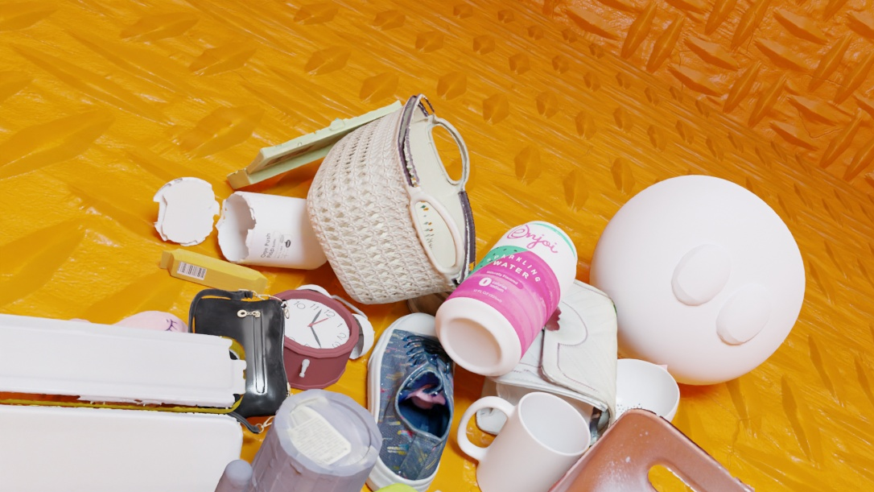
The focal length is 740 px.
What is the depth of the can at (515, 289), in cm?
72.3
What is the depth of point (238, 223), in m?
0.717
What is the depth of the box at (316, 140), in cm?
87.0
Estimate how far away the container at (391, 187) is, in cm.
80.2
